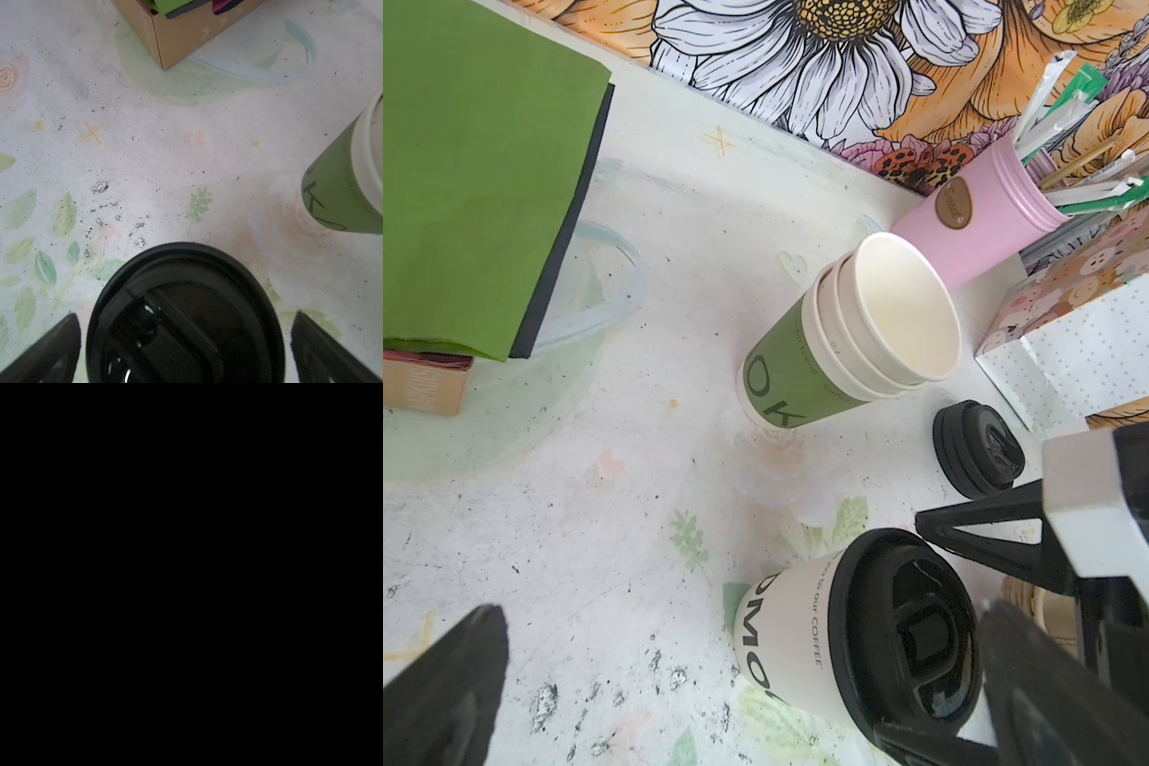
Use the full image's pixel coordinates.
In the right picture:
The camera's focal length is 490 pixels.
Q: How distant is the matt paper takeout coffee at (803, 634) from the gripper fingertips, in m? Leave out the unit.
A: 0.156
